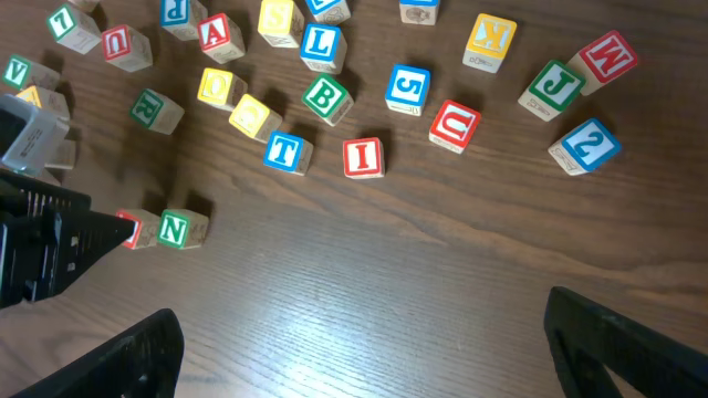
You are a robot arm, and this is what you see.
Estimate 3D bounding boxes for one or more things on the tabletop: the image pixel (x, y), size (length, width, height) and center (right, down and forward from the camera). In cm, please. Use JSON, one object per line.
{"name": "wooden letter block", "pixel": [589, 146], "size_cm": [3.6, 3.1, 3.2], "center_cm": [17.1, -3.7, 27.3]}
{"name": "wooden letter block", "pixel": [556, 86], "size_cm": [3.5, 3.0, 3.1], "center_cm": [15.1, -8.1, 27.8]}
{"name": "wooden letter block", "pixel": [491, 38], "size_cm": [3.3, 3.0, 3.1], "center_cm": [10.8, -12.3, 28.8]}
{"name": "wooden letter block", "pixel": [455, 124], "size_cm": [3.2, 3.0, 3.1], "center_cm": [8.0, -5.6, 29.1]}
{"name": "wooden letter block", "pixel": [407, 91], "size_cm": [3.3, 3.1, 3.1], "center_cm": [4.6, -8.8, 29.9]}
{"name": "wooden letter block", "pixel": [325, 97], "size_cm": [3.2, 3.1, 3.1], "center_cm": [-2.1, -8.4, 31.2]}
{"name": "wooden letter block", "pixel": [285, 153], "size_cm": [3.2, 3.1, 3.2], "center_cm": [-5.6, -3.9, 31.7]}
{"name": "wooden letter block", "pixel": [250, 116], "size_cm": [3.4, 3.0, 3.1], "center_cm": [-8.6, -7.1, 32.4]}
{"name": "wooden letter block", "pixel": [220, 38], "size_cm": [3.2, 3.0, 3.2], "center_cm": [-12.1, -14.8, 33.3]}
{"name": "wooden letter block", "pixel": [152, 110], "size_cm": [3.3, 3.1, 3.1], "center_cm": [-18.8, -8.4, 34.5]}

